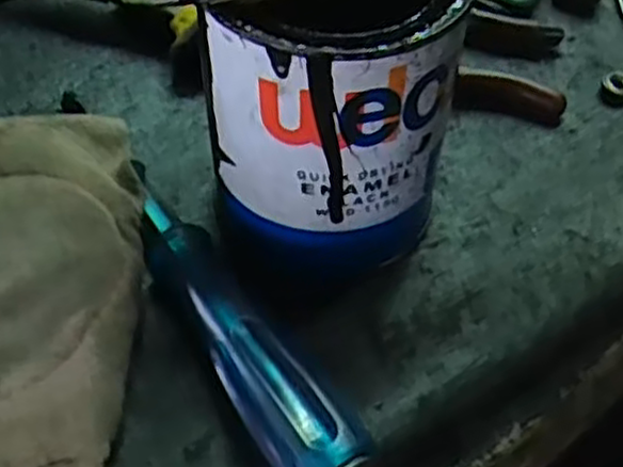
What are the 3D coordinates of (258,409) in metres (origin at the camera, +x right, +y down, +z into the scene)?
(-0.015, 0.050, 0.232)

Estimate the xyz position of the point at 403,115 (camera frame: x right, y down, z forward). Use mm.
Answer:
(27, -34, 229)

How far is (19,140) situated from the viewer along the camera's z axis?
28.5cm

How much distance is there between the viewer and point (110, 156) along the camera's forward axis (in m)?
0.289

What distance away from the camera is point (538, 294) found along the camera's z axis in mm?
281

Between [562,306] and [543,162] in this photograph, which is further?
[543,162]

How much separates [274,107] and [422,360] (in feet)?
0.327

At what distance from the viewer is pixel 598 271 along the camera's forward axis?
0.946 ft

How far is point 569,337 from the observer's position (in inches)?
11.12

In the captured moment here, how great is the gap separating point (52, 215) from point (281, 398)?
0.320 feet

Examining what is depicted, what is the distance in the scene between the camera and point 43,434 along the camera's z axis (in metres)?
0.241

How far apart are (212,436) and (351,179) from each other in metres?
0.090

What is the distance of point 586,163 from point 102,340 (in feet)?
0.656

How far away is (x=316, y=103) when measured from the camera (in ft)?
0.721

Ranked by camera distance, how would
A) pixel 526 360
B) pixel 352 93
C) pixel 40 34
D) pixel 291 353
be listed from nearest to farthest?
1. pixel 352 93
2. pixel 291 353
3. pixel 526 360
4. pixel 40 34

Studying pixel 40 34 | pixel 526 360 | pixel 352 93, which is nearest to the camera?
pixel 352 93

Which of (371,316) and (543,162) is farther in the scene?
(543,162)

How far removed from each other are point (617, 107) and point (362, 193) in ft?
0.528

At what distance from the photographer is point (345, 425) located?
227mm

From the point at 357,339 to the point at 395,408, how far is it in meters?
0.029

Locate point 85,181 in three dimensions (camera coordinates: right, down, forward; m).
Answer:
(-0.075, -0.017, 0.273)

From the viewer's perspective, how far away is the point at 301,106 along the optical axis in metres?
0.221
